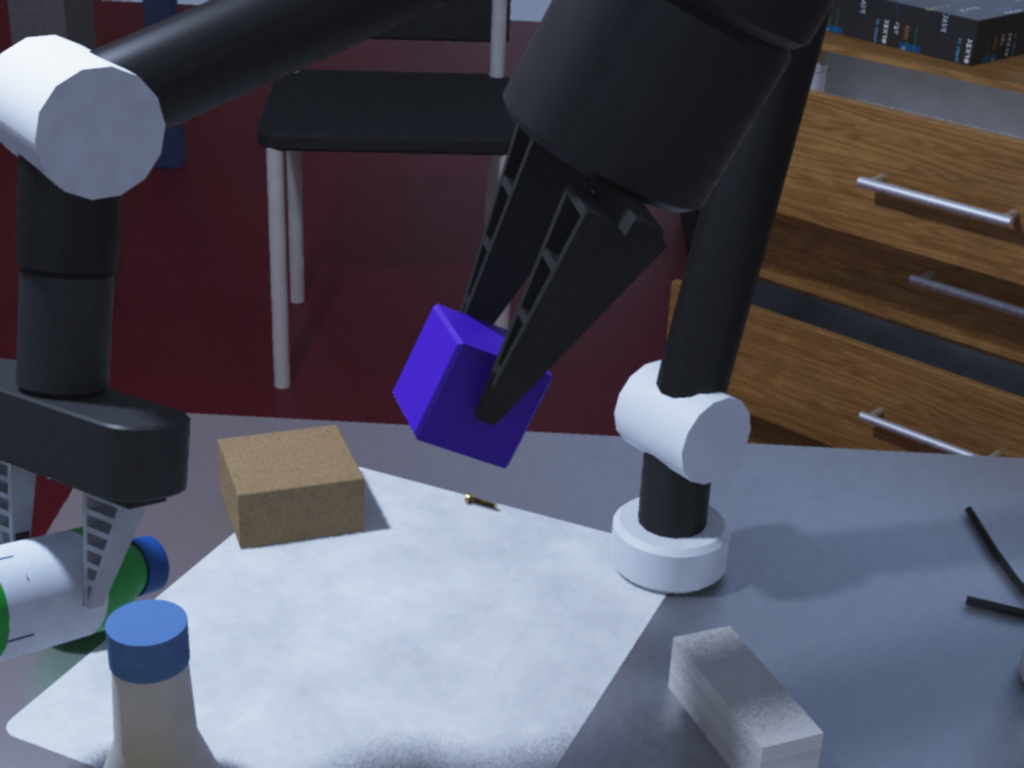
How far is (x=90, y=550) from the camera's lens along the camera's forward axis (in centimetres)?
70.5

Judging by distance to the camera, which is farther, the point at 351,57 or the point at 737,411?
the point at 351,57

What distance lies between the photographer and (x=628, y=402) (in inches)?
38.38

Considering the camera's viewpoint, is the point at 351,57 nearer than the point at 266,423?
No

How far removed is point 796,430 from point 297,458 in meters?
0.933

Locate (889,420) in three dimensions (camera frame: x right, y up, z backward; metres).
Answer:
(0.443, -0.043, -1.742)

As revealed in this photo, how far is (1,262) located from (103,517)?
2539 mm

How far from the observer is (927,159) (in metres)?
1.510

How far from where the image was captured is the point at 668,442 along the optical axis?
94.7 centimetres

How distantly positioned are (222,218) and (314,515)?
242.1 cm

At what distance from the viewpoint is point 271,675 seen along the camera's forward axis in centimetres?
89.9

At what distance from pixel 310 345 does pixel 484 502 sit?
171.9 cm

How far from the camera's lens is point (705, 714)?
86.1 centimetres

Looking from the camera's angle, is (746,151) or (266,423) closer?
(746,151)

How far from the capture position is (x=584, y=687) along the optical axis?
2.954ft

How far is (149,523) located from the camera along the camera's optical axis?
1.049 meters

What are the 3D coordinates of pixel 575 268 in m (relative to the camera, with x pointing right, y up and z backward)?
(0.018, 0.032, -0.411)
